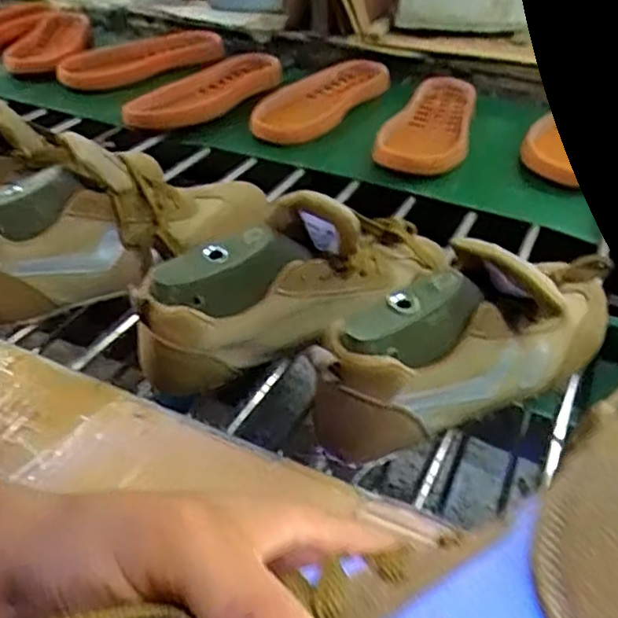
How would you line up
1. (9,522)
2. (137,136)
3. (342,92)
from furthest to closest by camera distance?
(342,92), (137,136), (9,522)

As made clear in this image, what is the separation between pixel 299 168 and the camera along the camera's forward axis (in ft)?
2.65

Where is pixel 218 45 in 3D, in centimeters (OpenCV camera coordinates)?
(-15.7, -45.5, 109.0)

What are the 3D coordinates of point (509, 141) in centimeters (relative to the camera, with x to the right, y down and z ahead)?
(28.2, -23.6, 88.9)

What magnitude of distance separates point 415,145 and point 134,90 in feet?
1.49

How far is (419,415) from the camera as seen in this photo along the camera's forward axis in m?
0.41

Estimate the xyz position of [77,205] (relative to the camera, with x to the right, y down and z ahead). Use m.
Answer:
(-0.192, -0.086, 0.524)

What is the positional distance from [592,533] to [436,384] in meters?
0.27

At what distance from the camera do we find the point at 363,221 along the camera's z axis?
526 mm

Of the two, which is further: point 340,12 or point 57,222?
point 340,12

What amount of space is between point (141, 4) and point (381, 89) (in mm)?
627

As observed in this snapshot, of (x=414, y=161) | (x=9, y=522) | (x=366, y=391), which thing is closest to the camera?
(x=9, y=522)

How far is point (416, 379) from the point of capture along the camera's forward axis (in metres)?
0.40

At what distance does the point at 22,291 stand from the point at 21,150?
147 mm

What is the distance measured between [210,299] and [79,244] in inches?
6.23

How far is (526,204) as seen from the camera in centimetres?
72.5

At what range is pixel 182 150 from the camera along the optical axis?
850 mm

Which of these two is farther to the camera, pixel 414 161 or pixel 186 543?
pixel 414 161

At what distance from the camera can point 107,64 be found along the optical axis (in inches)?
41.63

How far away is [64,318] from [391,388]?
12.61 inches

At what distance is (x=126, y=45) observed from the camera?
3.613 feet

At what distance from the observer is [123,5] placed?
129.5cm

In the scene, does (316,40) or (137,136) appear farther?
(316,40)
